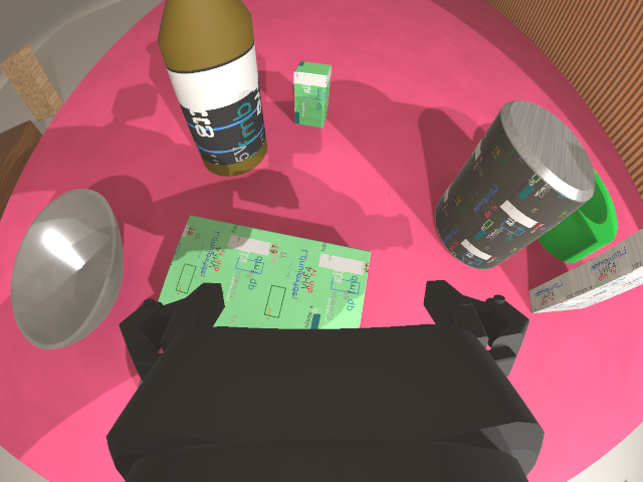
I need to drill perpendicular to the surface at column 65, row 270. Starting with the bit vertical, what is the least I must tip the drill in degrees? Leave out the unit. 51
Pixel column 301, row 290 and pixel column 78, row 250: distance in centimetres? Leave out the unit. 18.5
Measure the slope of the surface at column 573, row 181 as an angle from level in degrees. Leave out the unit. 1
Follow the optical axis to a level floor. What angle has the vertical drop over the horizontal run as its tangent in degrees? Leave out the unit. 65
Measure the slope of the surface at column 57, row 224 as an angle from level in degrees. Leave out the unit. 63
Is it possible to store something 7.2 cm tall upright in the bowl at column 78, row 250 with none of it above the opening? Nope.
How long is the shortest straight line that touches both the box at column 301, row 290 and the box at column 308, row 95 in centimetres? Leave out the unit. 12.3
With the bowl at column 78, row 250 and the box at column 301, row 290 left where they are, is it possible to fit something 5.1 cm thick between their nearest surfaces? Nope.
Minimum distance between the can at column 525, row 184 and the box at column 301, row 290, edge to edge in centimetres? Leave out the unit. 6.4
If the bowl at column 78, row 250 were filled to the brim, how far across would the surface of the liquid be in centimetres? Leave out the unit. 10.6
